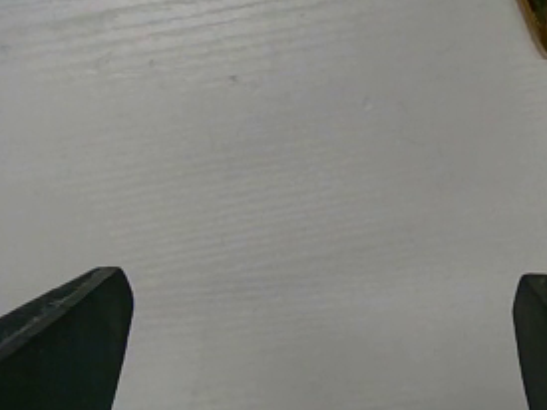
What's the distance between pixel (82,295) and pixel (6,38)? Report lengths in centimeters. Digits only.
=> 15.9
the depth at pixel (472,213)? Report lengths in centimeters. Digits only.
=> 25.7
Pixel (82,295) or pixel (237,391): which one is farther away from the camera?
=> pixel (237,391)
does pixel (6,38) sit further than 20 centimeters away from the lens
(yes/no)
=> yes
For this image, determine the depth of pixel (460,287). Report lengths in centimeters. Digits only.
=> 25.9
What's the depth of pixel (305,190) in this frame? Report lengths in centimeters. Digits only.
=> 26.0
